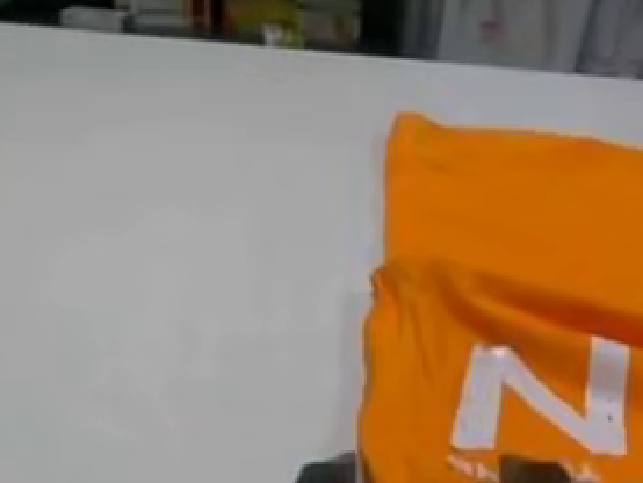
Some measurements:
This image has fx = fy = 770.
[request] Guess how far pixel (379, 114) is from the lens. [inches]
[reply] About 20 inches from the camera.
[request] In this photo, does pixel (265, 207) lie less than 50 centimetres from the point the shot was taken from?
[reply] yes
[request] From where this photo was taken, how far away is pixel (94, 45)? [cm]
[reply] The camera is 57 centimetres from pixel (94, 45).
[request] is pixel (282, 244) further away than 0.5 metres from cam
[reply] no
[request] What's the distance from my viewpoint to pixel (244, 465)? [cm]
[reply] About 24 centimetres.
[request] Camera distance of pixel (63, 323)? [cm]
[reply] Around 29 centimetres.
